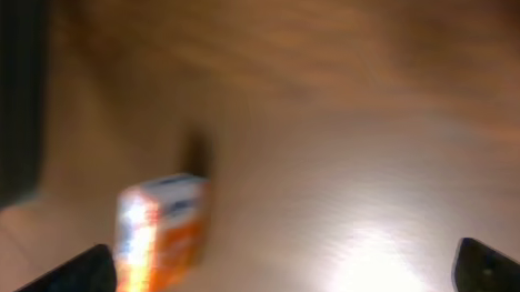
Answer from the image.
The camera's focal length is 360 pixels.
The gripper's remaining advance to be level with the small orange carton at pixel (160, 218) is 108 millimetres.
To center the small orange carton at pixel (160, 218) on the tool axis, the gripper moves 72 millimetres left and 61 millimetres down.
